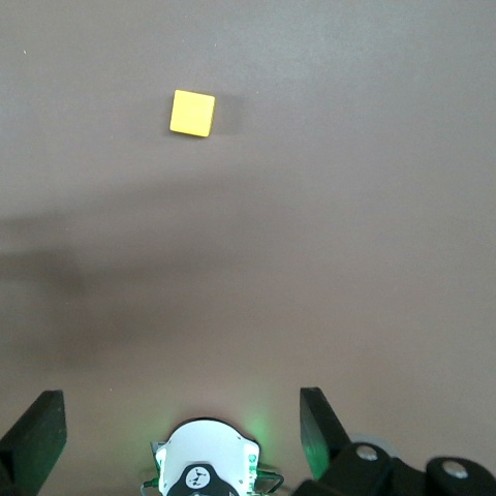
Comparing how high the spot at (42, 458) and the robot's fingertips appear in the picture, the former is lower.
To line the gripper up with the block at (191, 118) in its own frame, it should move 1 centimetre left and 18 centimetres up.
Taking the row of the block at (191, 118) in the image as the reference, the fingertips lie below it.
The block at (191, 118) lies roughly 41 centimetres from the fingertips.
